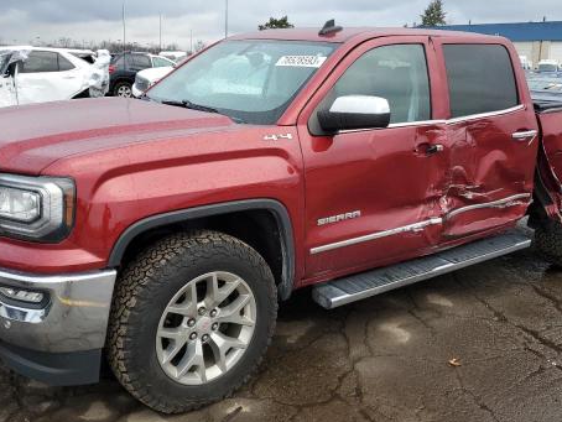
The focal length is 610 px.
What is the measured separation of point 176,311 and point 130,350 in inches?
10.3

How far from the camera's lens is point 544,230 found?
4933 millimetres

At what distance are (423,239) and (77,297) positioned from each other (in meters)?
2.14

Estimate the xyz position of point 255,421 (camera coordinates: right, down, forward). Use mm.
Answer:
(-121, 1002, 2961)

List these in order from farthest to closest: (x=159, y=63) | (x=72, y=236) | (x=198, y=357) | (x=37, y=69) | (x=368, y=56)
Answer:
(x=159, y=63) > (x=37, y=69) > (x=368, y=56) > (x=198, y=357) > (x=72, y=236)

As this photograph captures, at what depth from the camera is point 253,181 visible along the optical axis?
2.87 m

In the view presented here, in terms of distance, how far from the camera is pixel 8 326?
8.26ft

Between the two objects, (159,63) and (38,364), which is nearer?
(38,364)

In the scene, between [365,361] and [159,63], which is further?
[159,63]

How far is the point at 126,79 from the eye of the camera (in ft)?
61.4

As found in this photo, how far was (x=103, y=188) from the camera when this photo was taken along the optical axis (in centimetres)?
249

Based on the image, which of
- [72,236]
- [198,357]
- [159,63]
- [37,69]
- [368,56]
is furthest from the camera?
[159,63]

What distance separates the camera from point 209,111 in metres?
3.37

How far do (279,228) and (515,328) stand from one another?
6.38 feet

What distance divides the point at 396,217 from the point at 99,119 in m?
1.73

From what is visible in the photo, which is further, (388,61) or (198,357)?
(388,61)

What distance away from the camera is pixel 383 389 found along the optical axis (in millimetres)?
3265

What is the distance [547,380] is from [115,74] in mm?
17235

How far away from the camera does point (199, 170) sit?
2.74 metres

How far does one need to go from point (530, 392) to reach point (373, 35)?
2.18m

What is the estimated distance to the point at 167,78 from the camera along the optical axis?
4.18 m

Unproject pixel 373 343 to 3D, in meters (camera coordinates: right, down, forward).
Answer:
(0.56, 0.80, 3.75)

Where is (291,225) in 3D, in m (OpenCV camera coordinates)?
(0.05, 0.07, 3.07)
